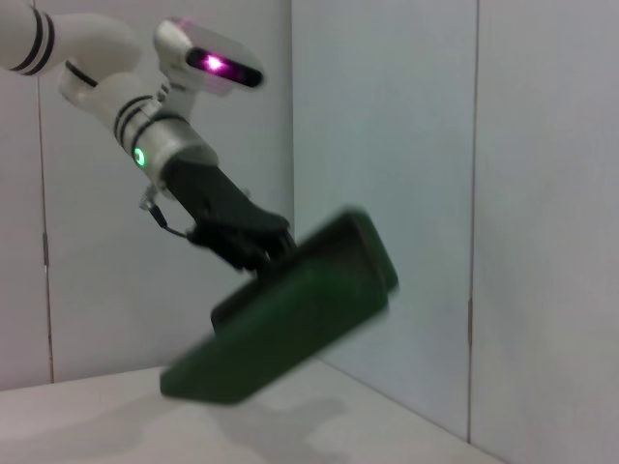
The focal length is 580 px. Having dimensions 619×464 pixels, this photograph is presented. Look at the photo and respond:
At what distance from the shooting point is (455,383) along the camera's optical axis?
62.0cm

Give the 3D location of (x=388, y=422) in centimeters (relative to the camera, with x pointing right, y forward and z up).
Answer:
(8.1, 65.8, -21.1)

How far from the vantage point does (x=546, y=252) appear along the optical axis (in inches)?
20.00

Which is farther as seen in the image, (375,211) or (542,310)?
(375,211)

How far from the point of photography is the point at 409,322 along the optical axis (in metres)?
0.683

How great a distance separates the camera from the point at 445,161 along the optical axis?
613 mm

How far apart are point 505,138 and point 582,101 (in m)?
0.083

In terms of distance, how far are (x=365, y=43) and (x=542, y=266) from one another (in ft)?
1.210

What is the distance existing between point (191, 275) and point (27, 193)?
0.810ft

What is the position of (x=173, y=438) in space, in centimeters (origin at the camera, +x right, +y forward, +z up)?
(-15.0, 62.5, -21.6)

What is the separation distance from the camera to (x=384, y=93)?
699mm

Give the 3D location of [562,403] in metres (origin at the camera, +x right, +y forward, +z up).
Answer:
(0.210, 0.504, -0.144)

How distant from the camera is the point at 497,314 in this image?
56.3 centimetres

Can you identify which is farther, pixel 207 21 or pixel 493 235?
pixel 207 21

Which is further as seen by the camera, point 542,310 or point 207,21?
point 207,21

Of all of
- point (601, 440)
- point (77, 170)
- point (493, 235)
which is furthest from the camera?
point (77, 170)

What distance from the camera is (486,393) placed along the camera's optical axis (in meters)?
0.583

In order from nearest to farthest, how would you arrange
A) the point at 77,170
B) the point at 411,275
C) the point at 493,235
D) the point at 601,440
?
the point at 601,440
the point at 493,235
the point at 411,275
the point at 77,170

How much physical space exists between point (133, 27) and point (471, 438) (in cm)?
68.0

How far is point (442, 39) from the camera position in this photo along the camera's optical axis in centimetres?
60.7

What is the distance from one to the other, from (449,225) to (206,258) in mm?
414

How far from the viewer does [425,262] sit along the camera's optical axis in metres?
0.652

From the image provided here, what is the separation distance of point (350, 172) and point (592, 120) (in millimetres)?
355
